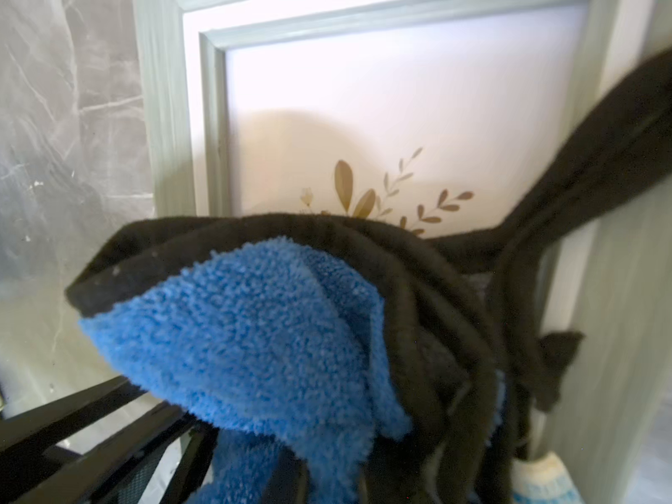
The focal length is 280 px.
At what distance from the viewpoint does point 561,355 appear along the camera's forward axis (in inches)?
3.20

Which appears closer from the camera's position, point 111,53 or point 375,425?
point 375,425

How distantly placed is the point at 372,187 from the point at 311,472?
7.4 cm

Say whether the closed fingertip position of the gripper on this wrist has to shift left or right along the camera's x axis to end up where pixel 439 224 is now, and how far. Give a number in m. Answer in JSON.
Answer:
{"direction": "right", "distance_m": 0.037}

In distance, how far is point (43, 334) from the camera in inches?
7.58

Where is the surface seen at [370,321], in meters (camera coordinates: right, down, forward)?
(0.009, 0.017, 0.074)

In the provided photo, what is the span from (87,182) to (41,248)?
0.07 meters

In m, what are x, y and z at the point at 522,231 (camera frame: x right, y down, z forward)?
(0.049, -0.005, 0.077)

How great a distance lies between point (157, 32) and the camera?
10.3 centimetres

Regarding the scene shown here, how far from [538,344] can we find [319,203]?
0.249 feet

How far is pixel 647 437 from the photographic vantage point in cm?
8.4

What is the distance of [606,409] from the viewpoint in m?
0.08

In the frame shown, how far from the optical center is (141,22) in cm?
10.7

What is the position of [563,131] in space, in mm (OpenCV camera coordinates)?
(57, -28, 75)

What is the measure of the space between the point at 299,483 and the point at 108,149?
154mm

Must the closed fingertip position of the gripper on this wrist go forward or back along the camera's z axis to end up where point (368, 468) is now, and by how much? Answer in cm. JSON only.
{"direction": "back", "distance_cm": 2.9}

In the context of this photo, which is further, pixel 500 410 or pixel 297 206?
pixel 297 206

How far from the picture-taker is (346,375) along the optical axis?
0.07m

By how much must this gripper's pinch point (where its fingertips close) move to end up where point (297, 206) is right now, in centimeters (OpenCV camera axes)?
(-1.0, -6.6, 0.8)

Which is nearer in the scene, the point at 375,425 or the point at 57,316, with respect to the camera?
the point at 375,425

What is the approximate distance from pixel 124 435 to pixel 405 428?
3.55 inches

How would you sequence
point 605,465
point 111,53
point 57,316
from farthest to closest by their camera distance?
point 57,316, point 111,53, point 605,465

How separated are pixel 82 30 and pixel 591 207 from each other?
199 millimetres

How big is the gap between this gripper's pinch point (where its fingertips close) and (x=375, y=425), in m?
0.03

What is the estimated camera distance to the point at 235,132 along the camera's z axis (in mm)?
106

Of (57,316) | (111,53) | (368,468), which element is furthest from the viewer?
(57,316)

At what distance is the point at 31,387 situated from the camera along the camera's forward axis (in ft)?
0.72
